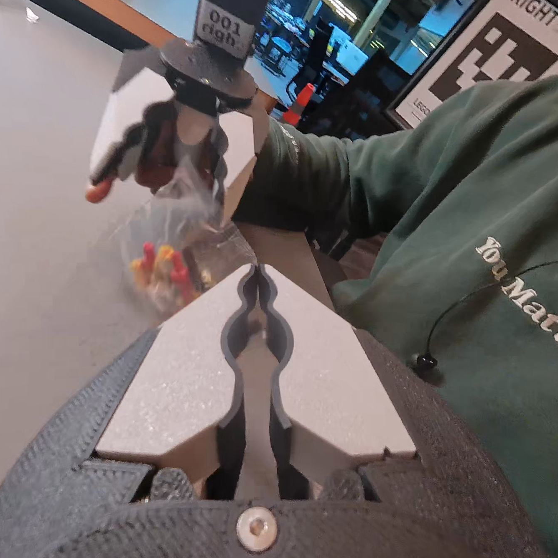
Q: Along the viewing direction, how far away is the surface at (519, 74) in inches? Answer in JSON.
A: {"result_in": 26.3}
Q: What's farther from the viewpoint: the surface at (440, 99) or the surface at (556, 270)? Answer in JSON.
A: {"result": "surface at (440, 99)"}
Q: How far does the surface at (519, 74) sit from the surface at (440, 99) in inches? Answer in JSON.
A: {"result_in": 5.1}
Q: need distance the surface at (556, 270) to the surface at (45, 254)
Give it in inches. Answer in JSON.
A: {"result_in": 14.4}
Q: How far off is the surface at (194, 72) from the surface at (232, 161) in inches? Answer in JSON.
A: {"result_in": 3.2}
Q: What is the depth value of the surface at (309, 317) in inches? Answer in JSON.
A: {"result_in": 4.0}
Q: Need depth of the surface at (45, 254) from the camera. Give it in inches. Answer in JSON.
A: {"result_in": 8.7}
